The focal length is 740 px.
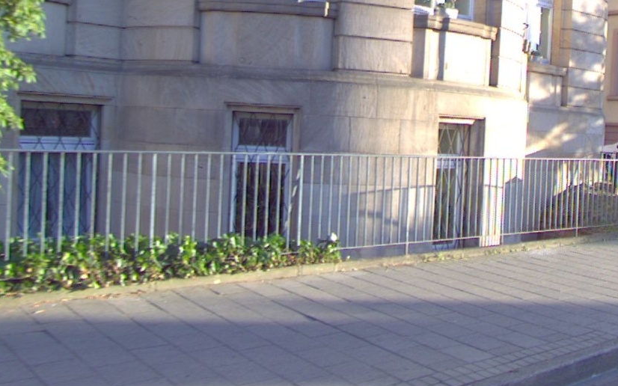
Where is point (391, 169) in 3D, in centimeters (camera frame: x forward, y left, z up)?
(929, -105, 29)

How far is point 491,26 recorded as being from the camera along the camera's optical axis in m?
10.2

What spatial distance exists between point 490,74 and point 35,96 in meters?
6.03

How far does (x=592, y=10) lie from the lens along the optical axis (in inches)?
629

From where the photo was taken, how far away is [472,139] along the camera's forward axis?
10.2 meters

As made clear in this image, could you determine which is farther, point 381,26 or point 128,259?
point 381,26

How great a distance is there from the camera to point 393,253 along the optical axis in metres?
7.66

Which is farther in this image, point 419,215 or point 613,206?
point 613,206

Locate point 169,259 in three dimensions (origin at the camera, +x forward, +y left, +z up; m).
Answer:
(6.14, 1.14, -0.52)

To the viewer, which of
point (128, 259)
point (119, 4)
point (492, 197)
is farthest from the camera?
point (492, 197)

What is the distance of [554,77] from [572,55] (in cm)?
73

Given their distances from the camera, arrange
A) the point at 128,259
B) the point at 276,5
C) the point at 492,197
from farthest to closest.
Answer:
the point at 492,197 → the point at 276,5 → the point at 128,259

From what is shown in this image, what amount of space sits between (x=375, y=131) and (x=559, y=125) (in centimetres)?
766

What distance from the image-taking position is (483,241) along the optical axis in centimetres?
1039

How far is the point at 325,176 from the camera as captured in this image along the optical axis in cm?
903

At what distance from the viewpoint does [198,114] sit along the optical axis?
8.98 metres

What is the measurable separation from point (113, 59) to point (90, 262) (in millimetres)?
4373

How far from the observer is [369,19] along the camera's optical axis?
29.9 feet

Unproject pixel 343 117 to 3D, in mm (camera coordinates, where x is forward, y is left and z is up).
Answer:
(9078, -421, 898)

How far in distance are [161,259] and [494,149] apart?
585 cm

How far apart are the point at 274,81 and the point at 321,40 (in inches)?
30.5

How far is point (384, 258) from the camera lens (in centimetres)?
761

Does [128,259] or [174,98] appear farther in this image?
[174,98]
